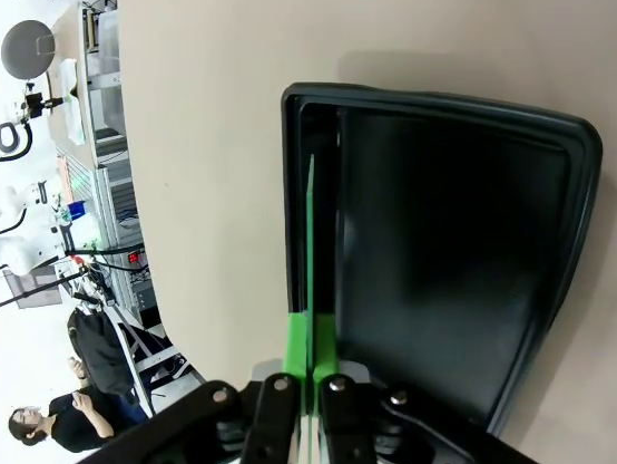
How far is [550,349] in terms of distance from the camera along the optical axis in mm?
150

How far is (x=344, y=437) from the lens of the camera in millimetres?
84

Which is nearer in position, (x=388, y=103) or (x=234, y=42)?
(x=388, y=103)

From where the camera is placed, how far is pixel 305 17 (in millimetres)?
195

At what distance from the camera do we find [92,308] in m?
1.615

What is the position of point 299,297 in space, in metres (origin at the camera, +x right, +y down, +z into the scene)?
(-0.005, 0.037, 0.226)

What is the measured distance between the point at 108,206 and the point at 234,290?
47.62 inches

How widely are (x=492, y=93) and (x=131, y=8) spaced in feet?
1.263

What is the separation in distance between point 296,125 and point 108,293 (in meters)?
1.674

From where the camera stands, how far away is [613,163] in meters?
0.111

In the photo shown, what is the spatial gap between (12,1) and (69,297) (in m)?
2.134

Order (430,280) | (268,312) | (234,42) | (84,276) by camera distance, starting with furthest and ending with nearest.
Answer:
1. (84,276)
2. (268,312)
3. (234,42)
4. (430,280)

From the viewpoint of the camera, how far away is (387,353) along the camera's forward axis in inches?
8.87

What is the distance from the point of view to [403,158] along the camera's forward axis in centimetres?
17.8

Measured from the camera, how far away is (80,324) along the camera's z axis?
1.514 metres

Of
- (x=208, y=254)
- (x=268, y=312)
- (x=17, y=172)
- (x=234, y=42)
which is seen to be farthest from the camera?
(x=17, y=172)

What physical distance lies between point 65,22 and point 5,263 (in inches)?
36.03

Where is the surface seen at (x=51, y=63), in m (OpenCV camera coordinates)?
(-1.066, -0.701, 1.307)

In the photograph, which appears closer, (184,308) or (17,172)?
(184,308)

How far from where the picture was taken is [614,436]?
129mm

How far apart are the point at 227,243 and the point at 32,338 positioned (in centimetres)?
287.9

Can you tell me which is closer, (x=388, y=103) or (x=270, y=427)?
(x=270, y=427)

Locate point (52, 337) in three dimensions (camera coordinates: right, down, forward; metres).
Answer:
(-1.873, 0.776, 2.433)
